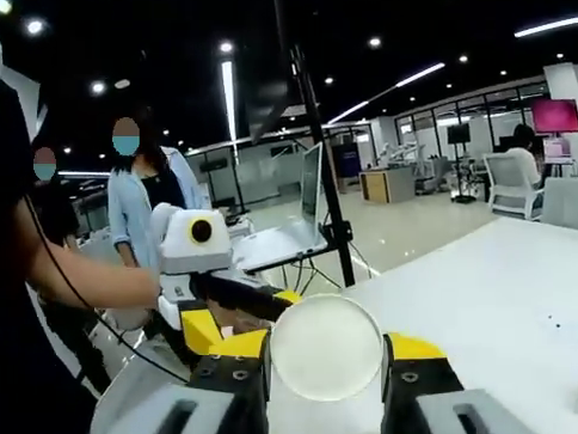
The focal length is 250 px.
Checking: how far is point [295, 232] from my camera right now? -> approximately 79.0 centimeters
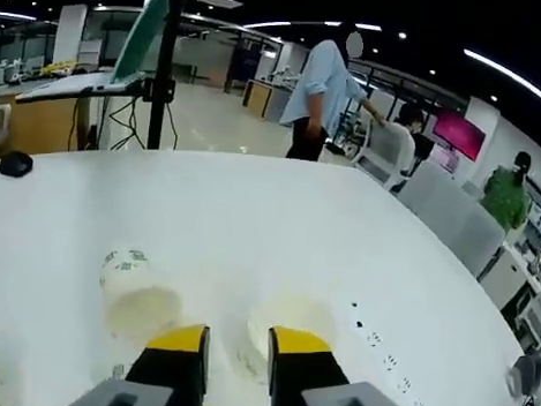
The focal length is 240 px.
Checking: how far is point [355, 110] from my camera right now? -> approximately 530.1 centimeters
